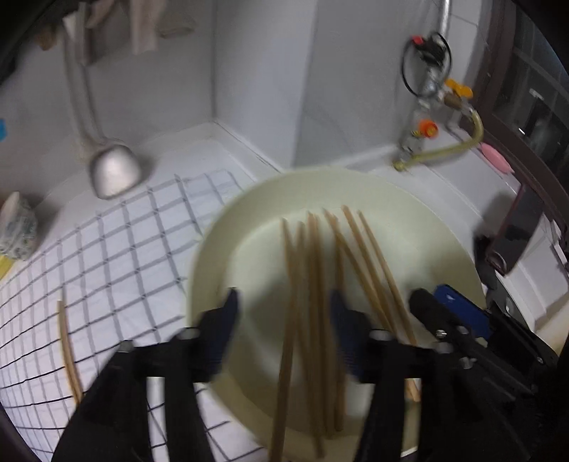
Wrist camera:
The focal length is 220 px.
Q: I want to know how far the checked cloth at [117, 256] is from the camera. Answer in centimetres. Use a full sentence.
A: From the viewpoint of this photo, the checked cloth at [117, 256] is 22.2 centimetres away.
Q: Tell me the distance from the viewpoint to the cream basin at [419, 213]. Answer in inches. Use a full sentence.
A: Measured from the camera, the cream basin at [419, 213] is 9.1 inches away.
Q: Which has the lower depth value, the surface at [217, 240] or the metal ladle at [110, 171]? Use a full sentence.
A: Of the surface at [217, 240] and the metal ladle at [110, 171], the lower depth value goes to the surface at [217, 240].
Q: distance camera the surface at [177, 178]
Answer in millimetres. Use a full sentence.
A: From the lens, the surface at [177, 178] is about 288 millimetres away.
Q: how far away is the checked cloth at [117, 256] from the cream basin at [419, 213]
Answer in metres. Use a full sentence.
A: The straight-line distance between the cream basin at [419, 213] and the checked cloth at [117, 256] is 0.389 metres.
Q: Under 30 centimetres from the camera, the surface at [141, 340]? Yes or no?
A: yes
